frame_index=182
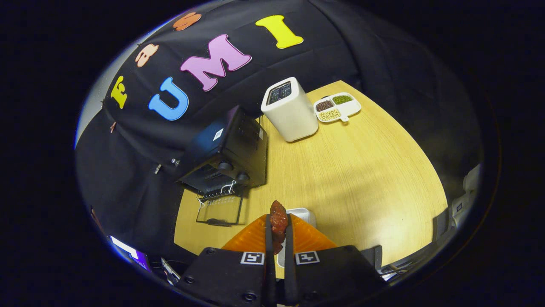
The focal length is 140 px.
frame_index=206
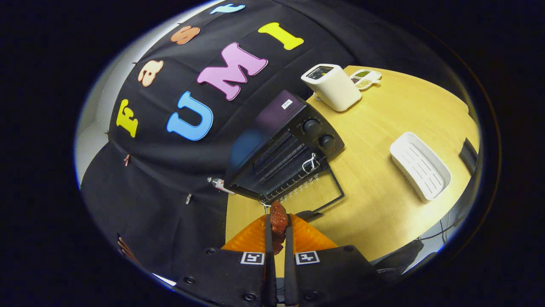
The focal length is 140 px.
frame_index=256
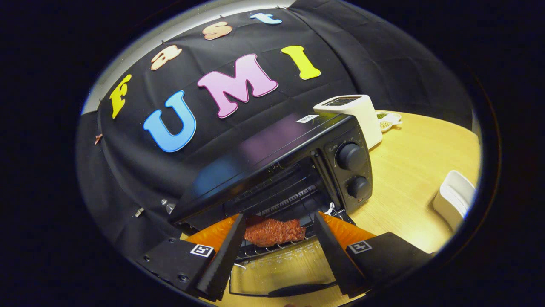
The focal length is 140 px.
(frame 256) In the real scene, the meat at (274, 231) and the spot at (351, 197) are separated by 12.7 cm, point to point.
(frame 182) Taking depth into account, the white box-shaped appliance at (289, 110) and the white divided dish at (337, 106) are 19.0 cm apart.
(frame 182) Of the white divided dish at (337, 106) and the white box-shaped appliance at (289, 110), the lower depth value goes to the white box-shaped appliance.
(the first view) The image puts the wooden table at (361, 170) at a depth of 27.0 cm.
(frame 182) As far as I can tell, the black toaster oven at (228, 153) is 30.5 cm from the camera.
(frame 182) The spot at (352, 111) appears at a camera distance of 36.6 cm.
